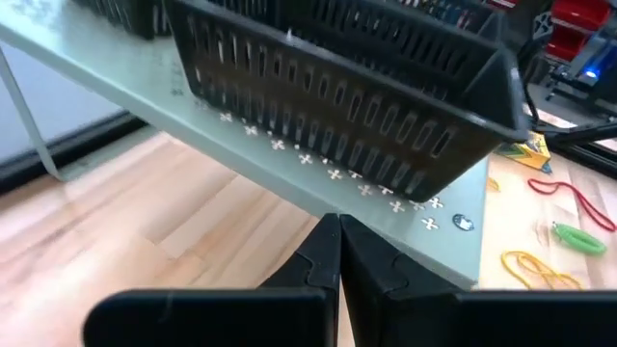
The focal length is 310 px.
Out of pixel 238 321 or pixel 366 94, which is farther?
pixel 366 94

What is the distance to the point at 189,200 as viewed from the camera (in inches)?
12.01

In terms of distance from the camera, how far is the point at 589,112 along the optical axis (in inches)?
117.48

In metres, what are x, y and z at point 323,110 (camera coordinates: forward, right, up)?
(0.132, 0.005, 0.028)

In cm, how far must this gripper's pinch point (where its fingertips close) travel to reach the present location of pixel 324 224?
1.6

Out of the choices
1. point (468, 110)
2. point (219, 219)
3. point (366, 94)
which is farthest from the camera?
point (219, 219)

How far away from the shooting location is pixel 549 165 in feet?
1.668

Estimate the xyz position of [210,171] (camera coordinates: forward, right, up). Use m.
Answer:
(0.339, -0.109, 0.006)

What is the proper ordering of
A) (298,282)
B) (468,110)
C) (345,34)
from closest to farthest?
(298,282) < (468,110) < (345,34)

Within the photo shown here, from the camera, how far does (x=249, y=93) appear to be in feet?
0.483

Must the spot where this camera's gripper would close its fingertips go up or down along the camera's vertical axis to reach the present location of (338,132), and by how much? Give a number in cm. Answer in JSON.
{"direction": "up", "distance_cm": 3.8}

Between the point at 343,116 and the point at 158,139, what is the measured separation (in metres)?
0.298

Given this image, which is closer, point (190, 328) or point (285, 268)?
point (190, 328)

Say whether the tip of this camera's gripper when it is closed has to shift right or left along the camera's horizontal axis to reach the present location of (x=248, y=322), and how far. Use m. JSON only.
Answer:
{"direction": "left", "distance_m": 0.017}

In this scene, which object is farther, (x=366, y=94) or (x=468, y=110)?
(x=468, y=110)

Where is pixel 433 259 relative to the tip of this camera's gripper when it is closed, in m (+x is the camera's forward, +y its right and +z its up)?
(0.014, 0.039, -0.014)

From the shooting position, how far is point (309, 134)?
0.146 m

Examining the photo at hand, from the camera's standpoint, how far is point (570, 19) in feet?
10.204

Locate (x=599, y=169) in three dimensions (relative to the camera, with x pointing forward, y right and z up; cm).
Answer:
(52.5, 49.0, 1.2)

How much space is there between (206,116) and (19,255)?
0.205 metres

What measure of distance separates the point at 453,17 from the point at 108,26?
26.7 cm

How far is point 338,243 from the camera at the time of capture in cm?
8.2

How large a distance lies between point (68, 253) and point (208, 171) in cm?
14.1

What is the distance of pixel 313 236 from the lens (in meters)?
0.086

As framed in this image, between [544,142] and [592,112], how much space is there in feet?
11.347

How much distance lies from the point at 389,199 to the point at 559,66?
4.115 meters

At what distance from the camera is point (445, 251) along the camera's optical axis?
0.418 ft
